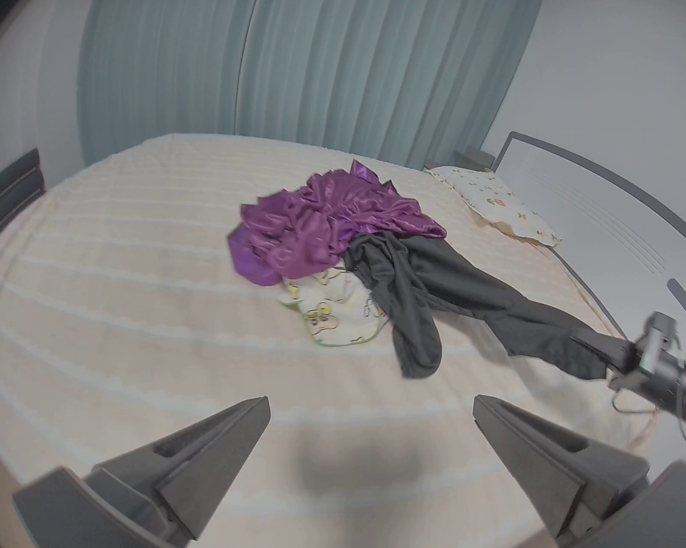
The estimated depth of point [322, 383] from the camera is 216 millimeters.
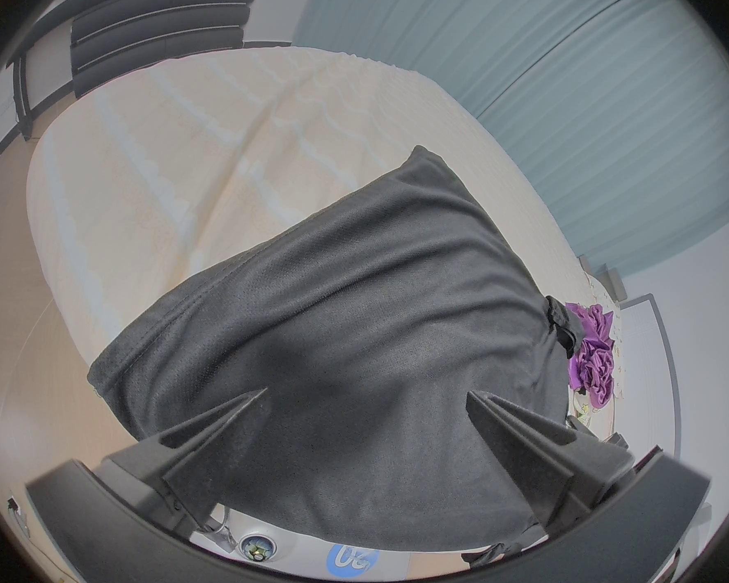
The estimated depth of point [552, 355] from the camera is 296 millimeters.
